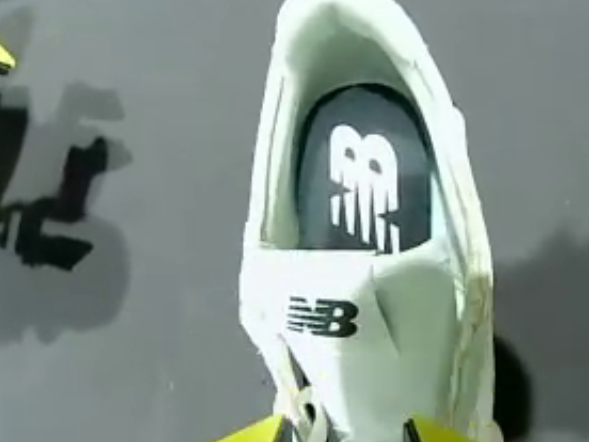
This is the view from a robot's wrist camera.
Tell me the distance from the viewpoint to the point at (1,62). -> Around 0.184 meters.
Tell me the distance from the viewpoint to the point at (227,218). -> Around 0.260 meters.
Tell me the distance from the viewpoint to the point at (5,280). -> Around 0.306 meters.
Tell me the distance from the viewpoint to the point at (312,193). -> Around 0.204 meters.
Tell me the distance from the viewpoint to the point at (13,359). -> Around 0.292 meters.
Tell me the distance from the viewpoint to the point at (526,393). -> Around 0.198 meters.
